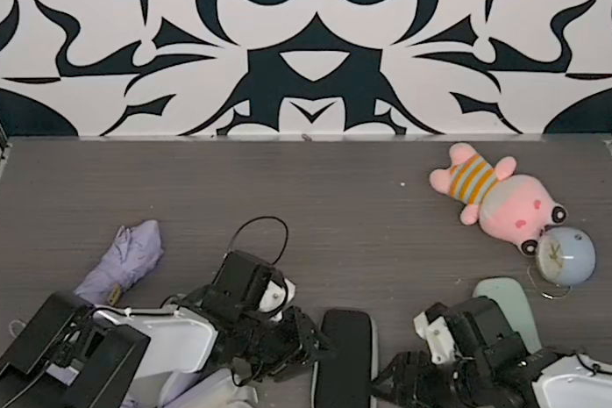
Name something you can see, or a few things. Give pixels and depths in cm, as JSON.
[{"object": "pink plush pig toy", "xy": [517, 210], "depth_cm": 104.8}, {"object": "blue round alarm clock", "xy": [566, 256], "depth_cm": 97.4}]
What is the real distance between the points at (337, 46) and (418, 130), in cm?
25.7
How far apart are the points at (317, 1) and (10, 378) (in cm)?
75.8
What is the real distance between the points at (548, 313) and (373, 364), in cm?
30.0
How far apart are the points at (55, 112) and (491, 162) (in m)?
0.785
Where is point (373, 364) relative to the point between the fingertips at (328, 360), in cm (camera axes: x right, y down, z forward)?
6.1, 0.4, -0.8
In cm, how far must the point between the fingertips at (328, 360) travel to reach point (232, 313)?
20.7
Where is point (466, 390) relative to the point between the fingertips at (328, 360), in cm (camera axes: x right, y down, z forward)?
15.0, 0.0, -15.6
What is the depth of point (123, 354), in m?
0.516
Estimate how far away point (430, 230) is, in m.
1.105
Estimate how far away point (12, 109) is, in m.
1.218
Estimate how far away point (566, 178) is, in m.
1.209
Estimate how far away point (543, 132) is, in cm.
127.2
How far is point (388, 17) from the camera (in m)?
1.082
